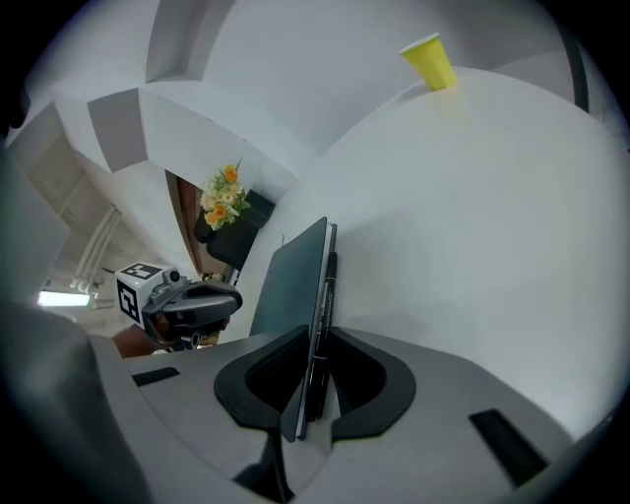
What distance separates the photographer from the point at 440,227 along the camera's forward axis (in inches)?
3.06

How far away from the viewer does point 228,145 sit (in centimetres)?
39.2

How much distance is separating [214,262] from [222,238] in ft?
6.04

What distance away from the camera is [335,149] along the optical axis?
325 millimetres

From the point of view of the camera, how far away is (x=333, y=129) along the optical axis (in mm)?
331

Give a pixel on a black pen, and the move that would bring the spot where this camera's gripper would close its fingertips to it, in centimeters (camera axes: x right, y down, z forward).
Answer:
(325,295), offset (1.4, -1.4, 2.4)

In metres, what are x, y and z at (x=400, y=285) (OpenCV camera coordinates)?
(0.052, 0.021, 0.085)

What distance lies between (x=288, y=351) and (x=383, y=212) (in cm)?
13.1

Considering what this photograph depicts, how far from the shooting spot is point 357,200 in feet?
0.53

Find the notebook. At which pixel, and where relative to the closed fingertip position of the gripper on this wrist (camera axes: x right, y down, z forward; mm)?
(294,285), offset (-17, -16, 49)

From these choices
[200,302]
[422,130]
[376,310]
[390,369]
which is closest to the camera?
[390,369]

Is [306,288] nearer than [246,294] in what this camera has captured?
Yes

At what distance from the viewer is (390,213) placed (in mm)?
117

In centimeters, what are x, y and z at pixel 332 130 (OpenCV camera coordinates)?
(4.1, -32.6, 33.5)

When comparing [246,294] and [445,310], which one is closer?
[445,310]

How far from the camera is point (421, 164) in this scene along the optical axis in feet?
0.35

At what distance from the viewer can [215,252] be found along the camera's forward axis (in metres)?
0.96

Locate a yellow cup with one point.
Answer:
(429,60)

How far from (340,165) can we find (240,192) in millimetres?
320

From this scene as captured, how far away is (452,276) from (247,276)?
481 mm
